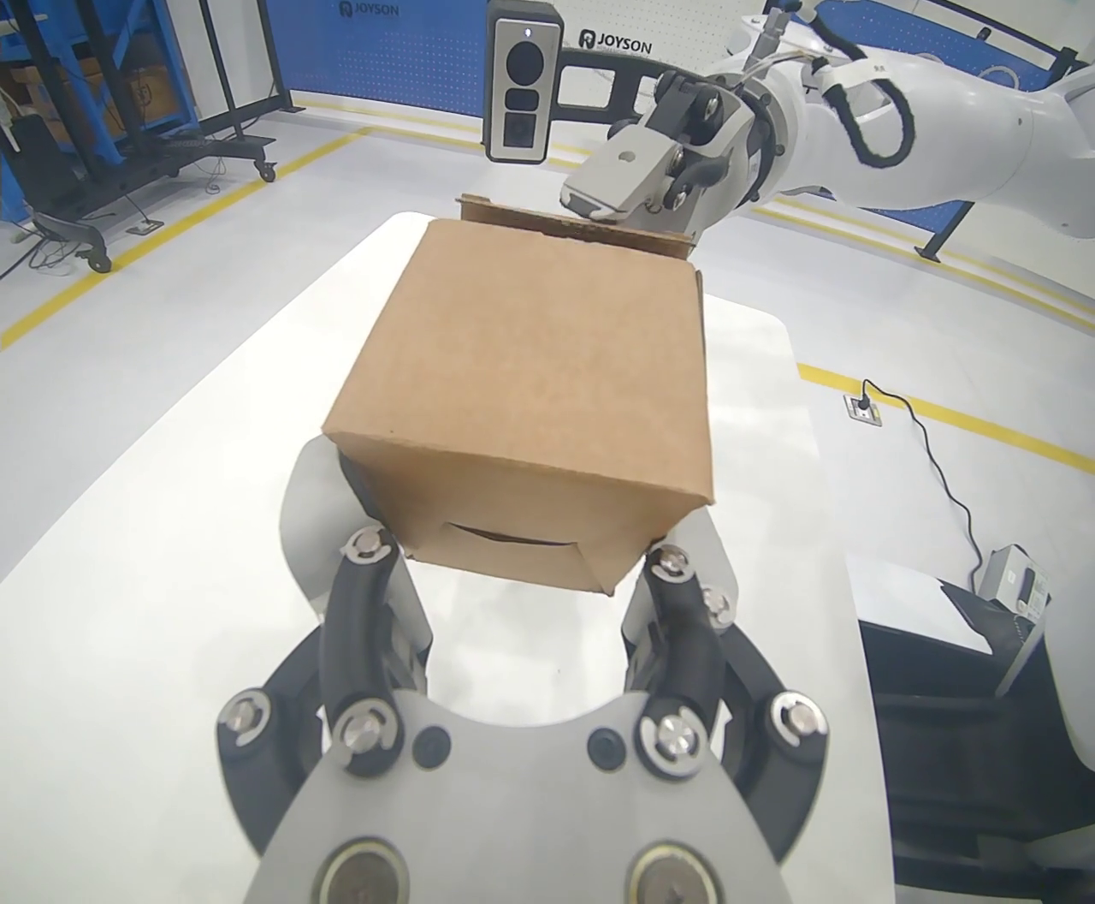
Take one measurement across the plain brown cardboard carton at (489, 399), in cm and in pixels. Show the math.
Real span ≈ 8.1 cm
Edges: (347, 375), (710, 438)
Span in pixels = √((710 − 347)² + (438 − 375)²) = 368 px
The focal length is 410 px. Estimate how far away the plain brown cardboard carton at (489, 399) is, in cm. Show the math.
Distance from the camera = focal length × real span / span in pixels = 410 × 8.1 / 368 = 9.0 cm
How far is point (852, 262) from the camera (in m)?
2.133
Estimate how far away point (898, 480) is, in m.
1.249
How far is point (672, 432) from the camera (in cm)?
8.8
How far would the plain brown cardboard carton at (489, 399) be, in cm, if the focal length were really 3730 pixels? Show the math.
Distance from the camera = focal length × real span / span in pixels = 3730 × 8.1 / 368 = 82.1 cm
